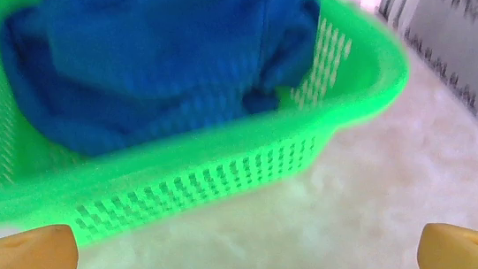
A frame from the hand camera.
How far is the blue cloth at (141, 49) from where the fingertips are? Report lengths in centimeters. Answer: Measured at the fingertips, my distance to the blue cloth at (141, 49) is 13.9 cm.
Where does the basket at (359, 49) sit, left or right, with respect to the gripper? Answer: Compared with the jaws, the basket at (359, 49) is off to the right.
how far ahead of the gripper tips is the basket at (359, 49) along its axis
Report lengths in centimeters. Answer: The gripper's remaining advance to be level with the basket at (359, 49) is 15.0 cm.
